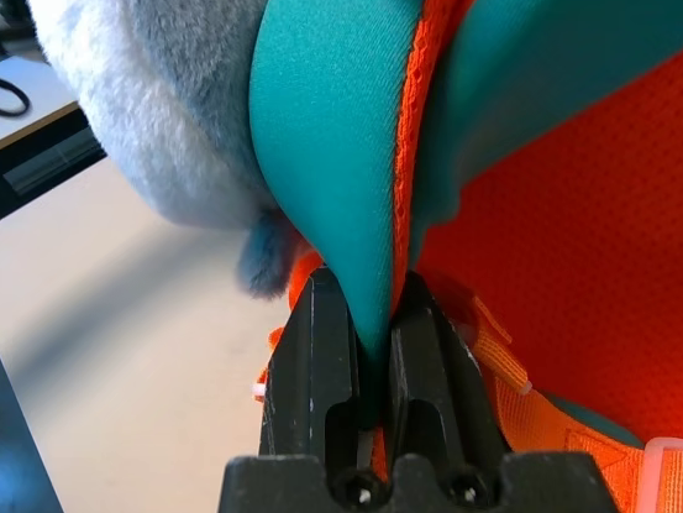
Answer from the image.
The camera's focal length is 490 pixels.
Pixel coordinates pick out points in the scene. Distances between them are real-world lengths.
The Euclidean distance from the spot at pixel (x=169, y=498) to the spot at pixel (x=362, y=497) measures 24.1 centimetres.
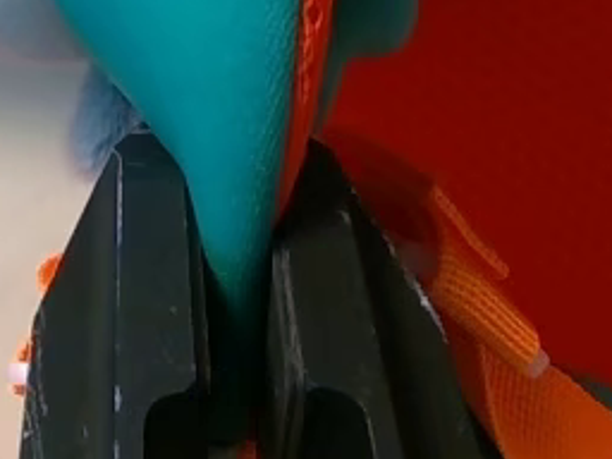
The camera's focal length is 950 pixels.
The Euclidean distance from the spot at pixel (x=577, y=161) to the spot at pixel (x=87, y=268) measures 10.4 centimetres.
